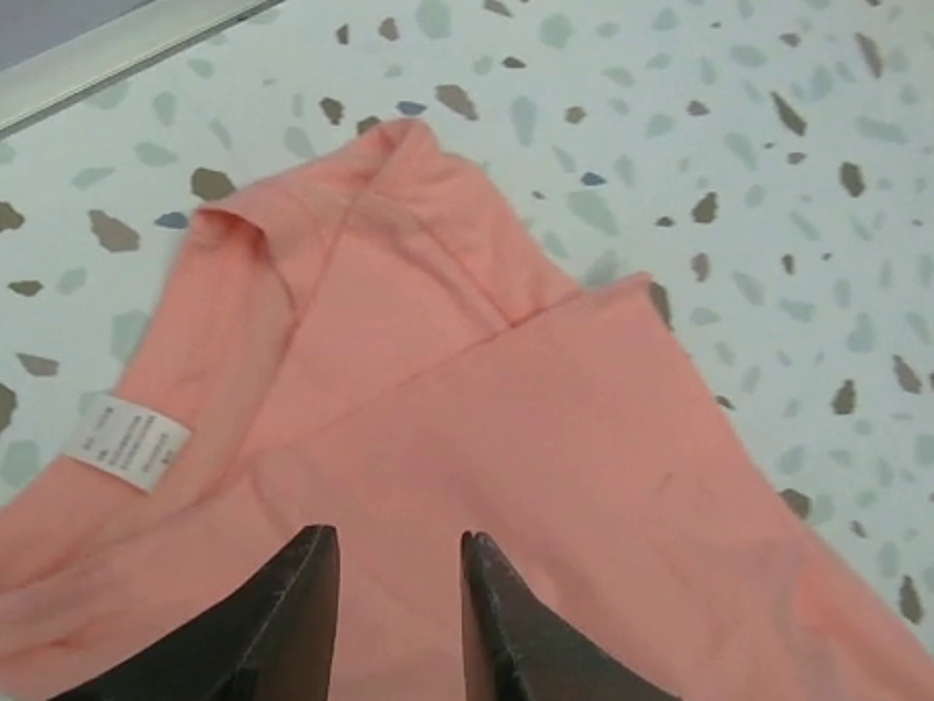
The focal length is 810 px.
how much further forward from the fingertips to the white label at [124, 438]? 9.6 cm
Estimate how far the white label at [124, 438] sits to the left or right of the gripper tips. Left by 10.0 cm
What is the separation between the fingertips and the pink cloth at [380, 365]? 16.3 cm
